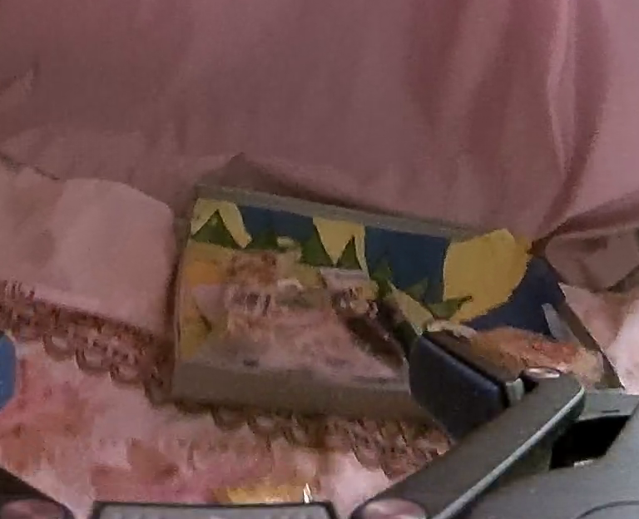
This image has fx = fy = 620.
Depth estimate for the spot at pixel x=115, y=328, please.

about 41.1 cm

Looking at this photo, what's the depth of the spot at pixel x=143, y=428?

about 36.3 cm

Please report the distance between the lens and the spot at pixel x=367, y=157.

about 67.1 cm

